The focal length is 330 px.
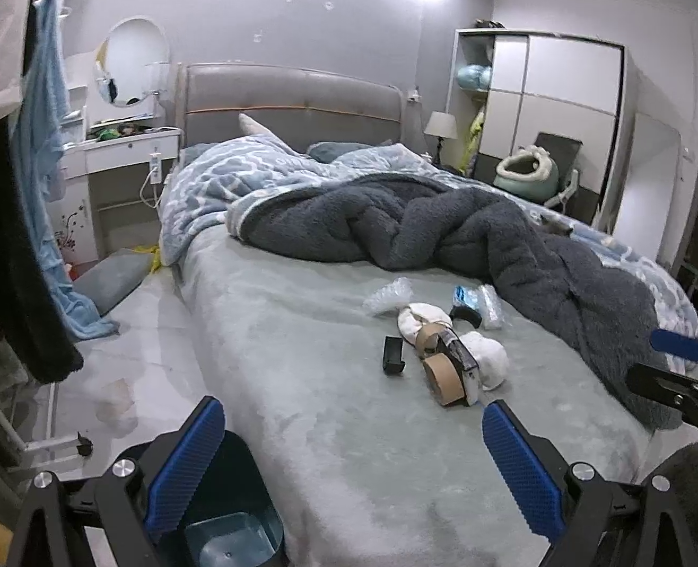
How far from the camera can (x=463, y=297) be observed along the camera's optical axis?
495 mm

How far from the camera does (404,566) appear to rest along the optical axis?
167 mm

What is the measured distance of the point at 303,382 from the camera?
331 mm

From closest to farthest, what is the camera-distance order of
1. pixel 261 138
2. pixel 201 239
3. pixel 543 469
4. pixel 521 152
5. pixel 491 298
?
1. pixel 543 469
2. pixel 491 298
3. pixel 201 239
4. pixel 261 138
5. pixel 521 152

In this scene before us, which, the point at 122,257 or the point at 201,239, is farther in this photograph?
the point at 122,257

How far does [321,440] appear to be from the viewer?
27.1 cm

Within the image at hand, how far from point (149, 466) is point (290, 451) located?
242 mm

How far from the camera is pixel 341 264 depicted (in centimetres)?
59.5

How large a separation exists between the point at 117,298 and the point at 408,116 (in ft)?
7.521

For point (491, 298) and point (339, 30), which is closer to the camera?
point (491, 298)

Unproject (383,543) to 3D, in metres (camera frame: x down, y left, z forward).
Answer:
(0.193, -0.026, 0.185)

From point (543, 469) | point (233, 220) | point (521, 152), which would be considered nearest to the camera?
point (543, 469)

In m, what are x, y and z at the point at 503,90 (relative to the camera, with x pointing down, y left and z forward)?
(-1.581, -1.223, 2.069)

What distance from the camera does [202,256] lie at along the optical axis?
2.185 feet

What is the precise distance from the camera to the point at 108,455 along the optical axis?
1.845ft

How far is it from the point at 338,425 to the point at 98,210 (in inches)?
74.71

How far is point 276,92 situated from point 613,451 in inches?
80.25

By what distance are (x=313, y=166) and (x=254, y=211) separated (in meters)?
0.640

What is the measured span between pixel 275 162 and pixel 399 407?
97.7cm

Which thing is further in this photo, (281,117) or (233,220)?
(281,117)

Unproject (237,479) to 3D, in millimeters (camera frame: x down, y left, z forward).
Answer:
(342, 199, 475)

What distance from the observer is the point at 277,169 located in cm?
103.6

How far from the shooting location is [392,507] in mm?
208
